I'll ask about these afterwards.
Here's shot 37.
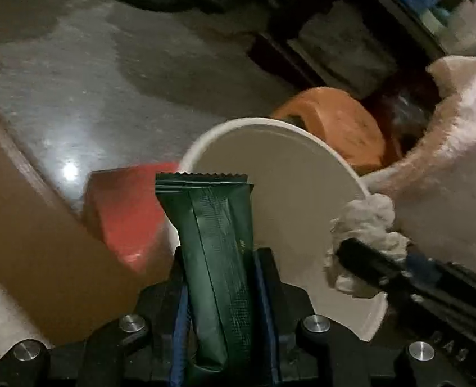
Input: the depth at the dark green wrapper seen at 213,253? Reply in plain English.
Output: The camera depth at the dark green wrapper seen at 213,253 is 4.2 inches.
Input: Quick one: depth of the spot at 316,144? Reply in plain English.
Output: The camera sees the spot at 316,144 at a depth of 16.0 inches.
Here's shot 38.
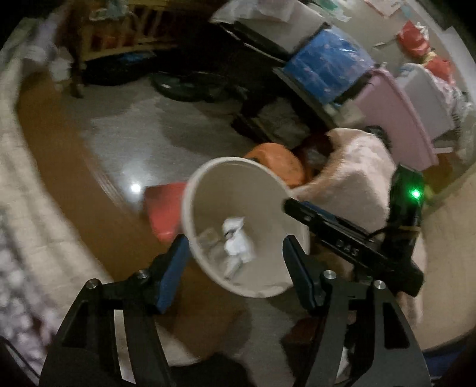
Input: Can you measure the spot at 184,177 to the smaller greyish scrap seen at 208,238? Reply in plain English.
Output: Straight-line distance, the spot at 184,177 to the smaller greyish scrap seen at 208,238: 13.5 inches.
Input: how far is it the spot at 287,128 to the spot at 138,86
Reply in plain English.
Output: distance from the spot at 287,128 to the spot at 138,86 is roughly 34.0 inches
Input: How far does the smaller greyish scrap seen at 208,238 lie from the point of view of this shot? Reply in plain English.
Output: The estimated depth of the smaller greyish scrap seen at 208,238 from the camera is 18.7 inches.
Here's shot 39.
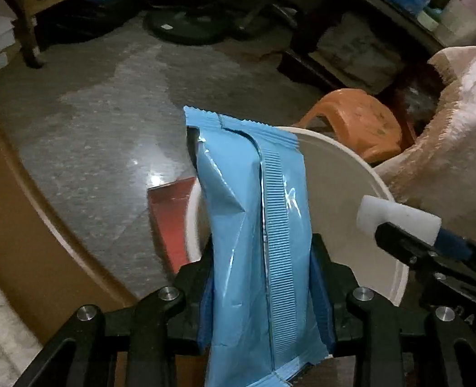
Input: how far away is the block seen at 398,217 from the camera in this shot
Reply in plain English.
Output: The estimated depth of the block seen at 398,217 from the camera is 6.9 inches.
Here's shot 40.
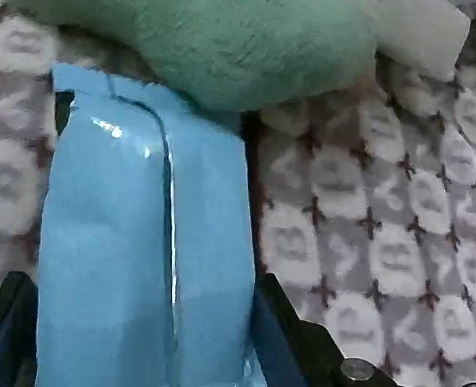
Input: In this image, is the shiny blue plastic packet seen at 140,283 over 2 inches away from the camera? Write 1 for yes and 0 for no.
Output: 1
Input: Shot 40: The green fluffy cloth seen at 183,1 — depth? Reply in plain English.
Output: The depth of the green fluffy cloth seen at 183,1 is 4.7 inches.
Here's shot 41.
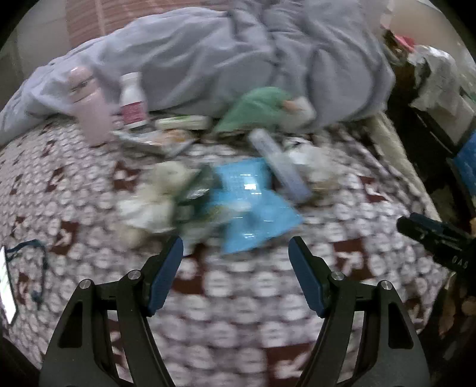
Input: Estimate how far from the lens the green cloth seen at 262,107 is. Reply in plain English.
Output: The green cloth seen at 262,107 is at a depth of 8.7 inches.
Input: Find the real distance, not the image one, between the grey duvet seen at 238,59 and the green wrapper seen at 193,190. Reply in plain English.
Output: The straight-line distance between the grey duvet seen at 238,59 and the green wrapper seen at 193,190 is 8.2 inches.
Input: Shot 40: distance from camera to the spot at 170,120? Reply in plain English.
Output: The camera depth at the spot at 170,120 is 4.8 inches.
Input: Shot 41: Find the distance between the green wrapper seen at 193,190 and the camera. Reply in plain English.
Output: The green wrapper seen at 193,190 is at a depth of 6.6 inches.
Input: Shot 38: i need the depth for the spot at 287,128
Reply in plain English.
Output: In camera coordinates, the spot at 287,128 has a depth of 34.4 inches.
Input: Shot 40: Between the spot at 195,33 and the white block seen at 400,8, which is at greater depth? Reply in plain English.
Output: Given the spot at 195,33 and the white block seen at 400,8, the farther one from the lens is the white block seen at 400,8.
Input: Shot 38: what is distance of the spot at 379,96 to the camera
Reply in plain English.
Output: From where the picture was taken, the spot at 379,96 is about 23.9 inches away.
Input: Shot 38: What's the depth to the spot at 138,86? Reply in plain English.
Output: From the lens, the spot at 138,86 is about 31.5 inches away.
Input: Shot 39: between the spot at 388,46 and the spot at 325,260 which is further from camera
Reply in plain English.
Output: For the spot at 388,46 versus the spot at 325,260, the deeper object is the spot at 388,46.
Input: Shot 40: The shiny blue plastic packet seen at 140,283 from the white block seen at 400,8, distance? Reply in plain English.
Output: Between the shiny blue plastic packet seen at 140,283 and the white block seen at 400,8, the distance is 5.3 inches.
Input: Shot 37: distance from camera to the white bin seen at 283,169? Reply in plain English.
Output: In camera coordinates, the white bin seen at 283,169 has a depth of 17.3 inches.
